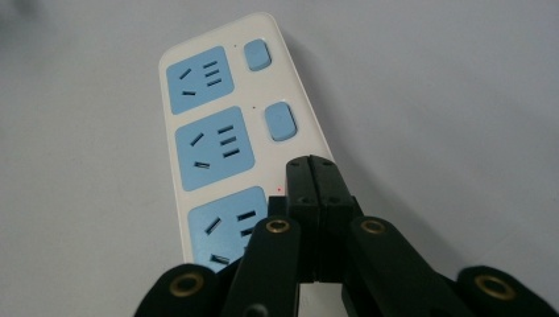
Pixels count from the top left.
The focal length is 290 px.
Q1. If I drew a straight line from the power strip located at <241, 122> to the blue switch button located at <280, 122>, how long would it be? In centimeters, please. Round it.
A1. 2cm

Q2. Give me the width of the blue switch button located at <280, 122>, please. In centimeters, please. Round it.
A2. 1cm

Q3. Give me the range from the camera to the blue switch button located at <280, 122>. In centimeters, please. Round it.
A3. 12cm

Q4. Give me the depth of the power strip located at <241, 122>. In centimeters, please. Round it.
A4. 13cm

